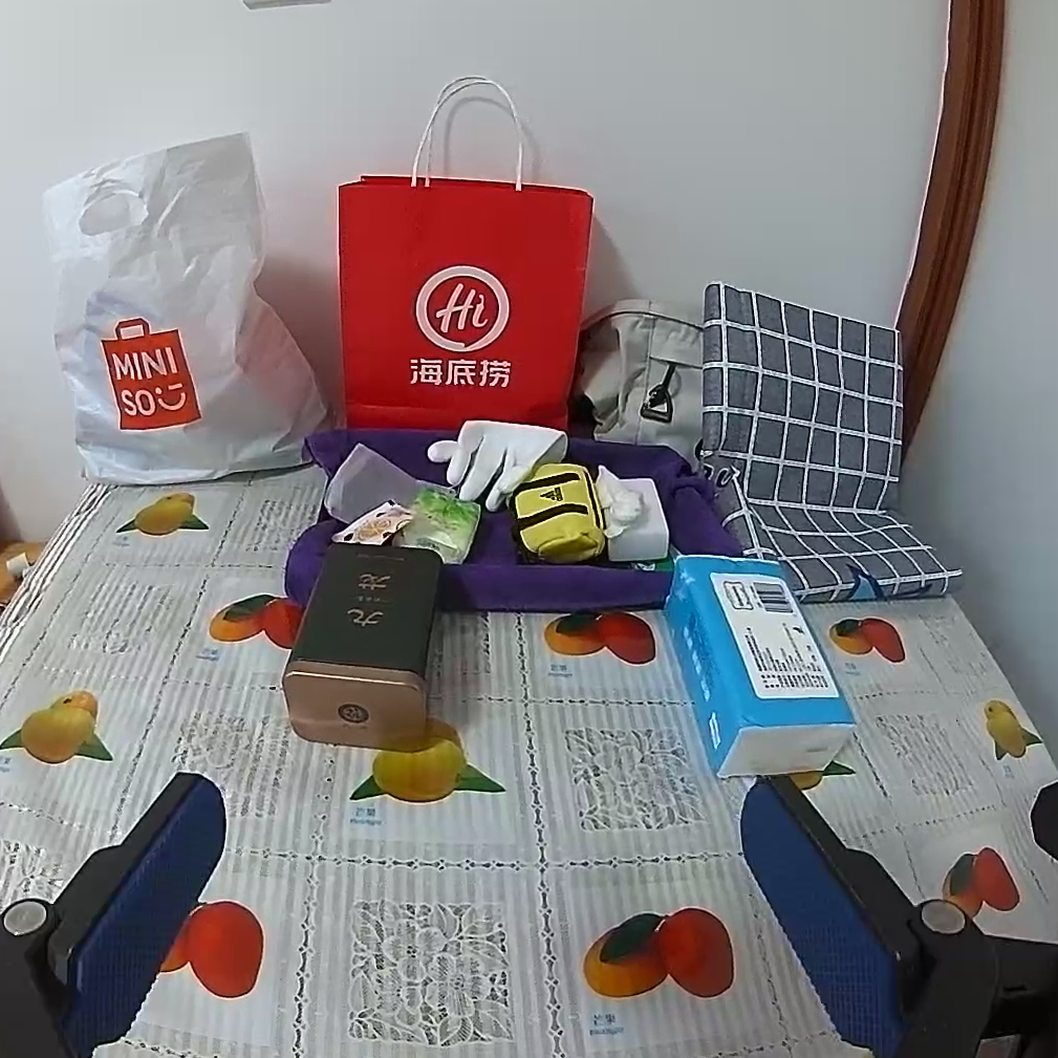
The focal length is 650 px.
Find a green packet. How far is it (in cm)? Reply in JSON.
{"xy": [444, 521], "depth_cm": 50.3}
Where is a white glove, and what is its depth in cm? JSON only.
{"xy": [491, 455], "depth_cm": 56.9}
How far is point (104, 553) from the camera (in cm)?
49.2
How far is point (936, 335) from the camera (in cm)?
64.5
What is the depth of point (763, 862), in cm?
10.0
